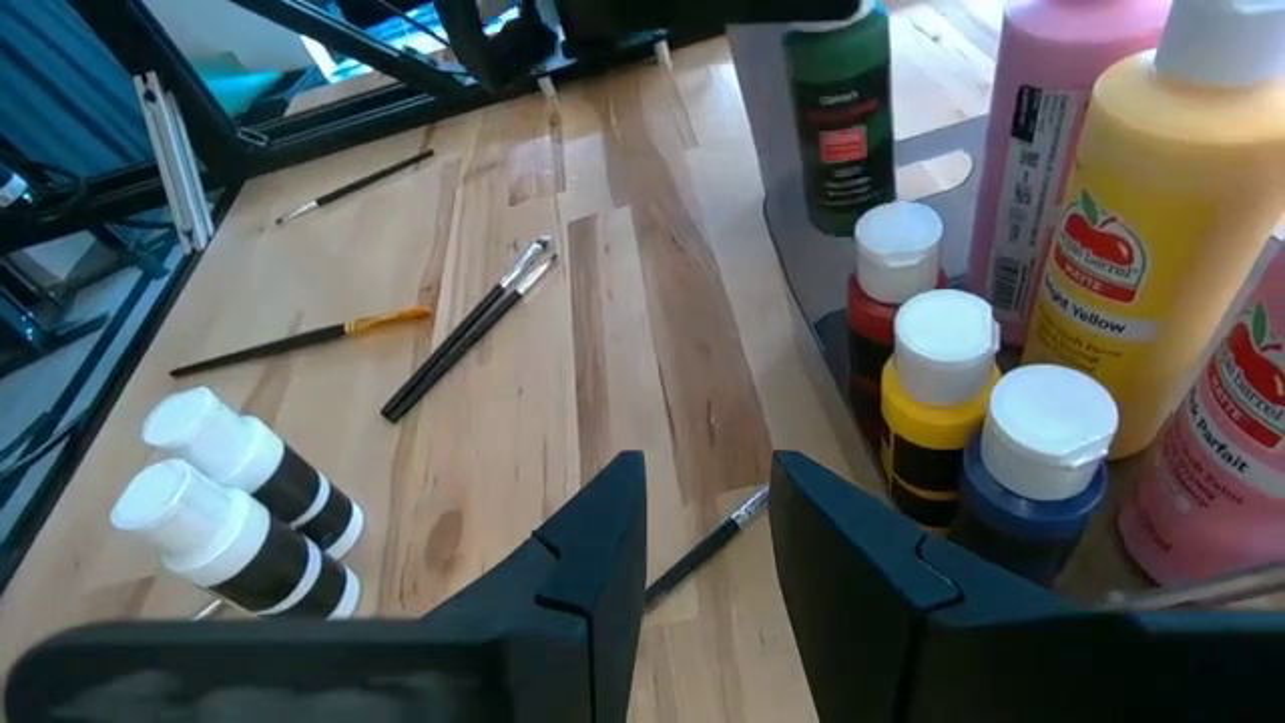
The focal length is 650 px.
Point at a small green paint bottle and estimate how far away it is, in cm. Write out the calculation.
Location: (836, 51)
Edges: (797, 127), (890, 113)
Apparent span = √((890 - 797)² + (127 - 113)²) = 94 px
Real span ≈ 3.1 cm
Distance = focal length × real span / apparent span = 650 × 3.1 / 94 = 21.4 cm
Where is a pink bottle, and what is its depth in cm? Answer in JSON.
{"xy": [1065, 37], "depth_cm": 19.1}
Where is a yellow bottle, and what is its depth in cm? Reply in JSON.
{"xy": [1175, 187], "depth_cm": 15.8}
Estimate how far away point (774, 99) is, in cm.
32.2
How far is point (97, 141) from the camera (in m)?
2.33
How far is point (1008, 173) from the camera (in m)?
0.23
